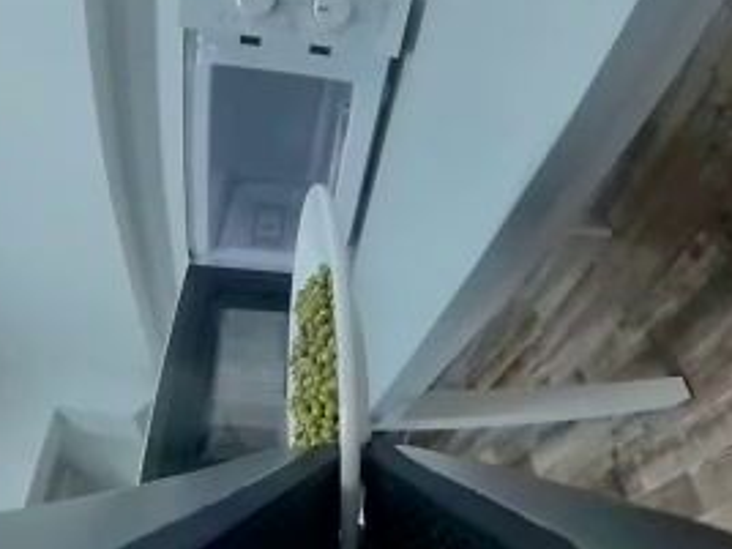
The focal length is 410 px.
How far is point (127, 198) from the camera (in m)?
1.48
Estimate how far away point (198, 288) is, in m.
0.56
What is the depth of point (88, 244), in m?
1.50
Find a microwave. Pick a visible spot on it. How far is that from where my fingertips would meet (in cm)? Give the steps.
Where the fingertips would meet: pixel (324, 437), depth ≈ 10.7 cm
Microwave: pixel (290, 45), depth ≈ 44.1 cm
Ahead = object depth - fingertip depth = 44.1 - 10.7 = 33.4 cm
Right of the fingertips ≈ -6.0 cm
Down from the fingertips ≈ -27.7 cm
Total distance = √(ahead² + right² + down²) = √(33.4² + (-6.0)² + (-27.7)²) = 43.8 cm
